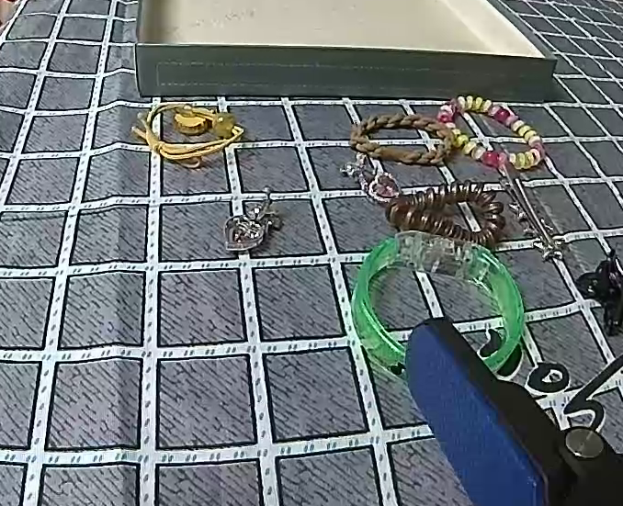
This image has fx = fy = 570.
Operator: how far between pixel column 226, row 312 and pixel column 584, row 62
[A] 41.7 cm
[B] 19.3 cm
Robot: [A] 41.7 cm
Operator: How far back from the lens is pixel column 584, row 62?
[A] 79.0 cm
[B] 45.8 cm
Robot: [B] 45.8 cm
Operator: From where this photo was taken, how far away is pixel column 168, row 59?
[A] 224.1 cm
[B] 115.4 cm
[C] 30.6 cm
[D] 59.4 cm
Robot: [C] 30.6 cm
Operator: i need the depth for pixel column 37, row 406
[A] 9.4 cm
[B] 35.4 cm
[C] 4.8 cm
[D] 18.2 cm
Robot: [D] 18.2 cm
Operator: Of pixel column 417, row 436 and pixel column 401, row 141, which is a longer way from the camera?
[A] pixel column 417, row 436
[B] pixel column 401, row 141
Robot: [B] pixel column 401, row 141
